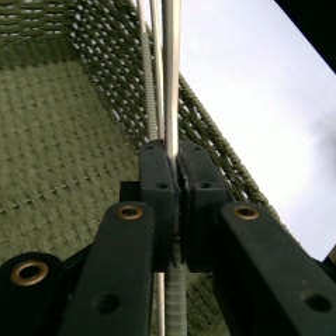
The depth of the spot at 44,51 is 35.5 centimeters.
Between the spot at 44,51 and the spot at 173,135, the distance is 31.2 centimeters.
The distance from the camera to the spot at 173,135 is 11.2 centimeters.
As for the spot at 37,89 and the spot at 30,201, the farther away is the spot at 37,89.
